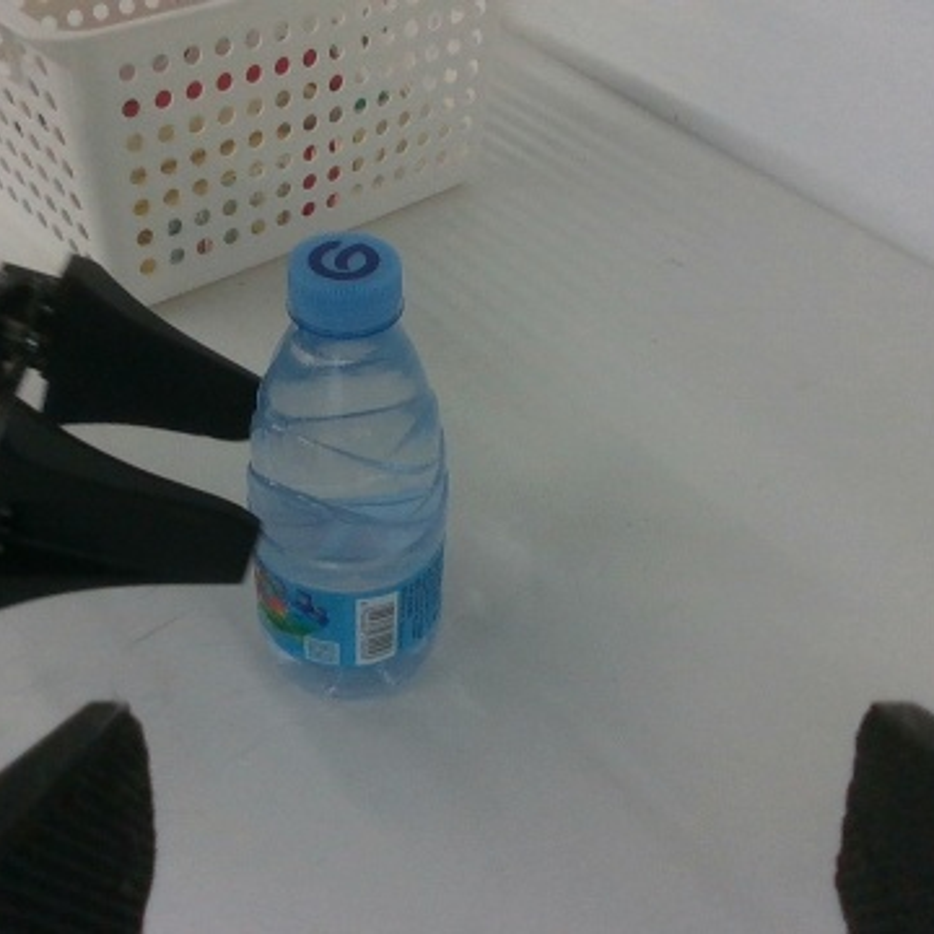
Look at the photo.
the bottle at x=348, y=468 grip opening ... 2.3 inches.
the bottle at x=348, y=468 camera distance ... 13.0 inches.
